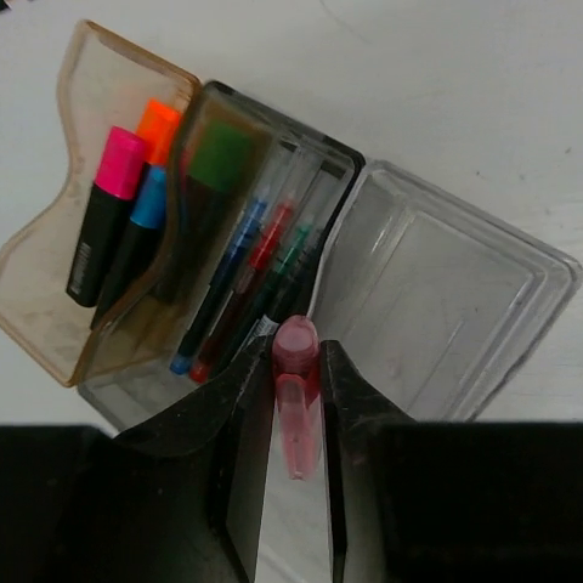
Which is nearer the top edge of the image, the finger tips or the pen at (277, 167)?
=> The pen at (277, 167) is closer to the top edge than the finger tips.
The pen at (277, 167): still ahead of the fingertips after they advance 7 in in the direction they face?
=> no
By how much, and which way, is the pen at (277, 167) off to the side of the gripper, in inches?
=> My estimate is 0.6 in to the left.
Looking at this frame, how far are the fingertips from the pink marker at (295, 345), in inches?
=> Something like 0.8 in.
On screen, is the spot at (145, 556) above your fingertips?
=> No.
